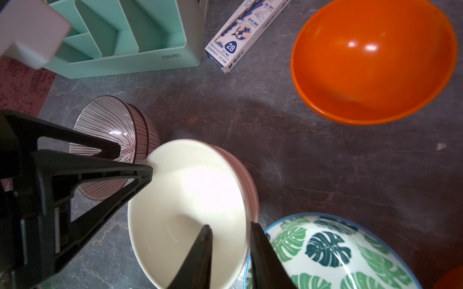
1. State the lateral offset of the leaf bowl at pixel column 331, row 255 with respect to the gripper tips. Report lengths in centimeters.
It's 9.9 centimeters right.
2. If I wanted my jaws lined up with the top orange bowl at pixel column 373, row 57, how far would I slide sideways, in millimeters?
It's 142 millimeters right.
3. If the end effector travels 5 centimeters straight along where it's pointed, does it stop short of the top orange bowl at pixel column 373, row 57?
Yes
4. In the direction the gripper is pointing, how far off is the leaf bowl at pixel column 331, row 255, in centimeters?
Roughly 3.3 centimeters.
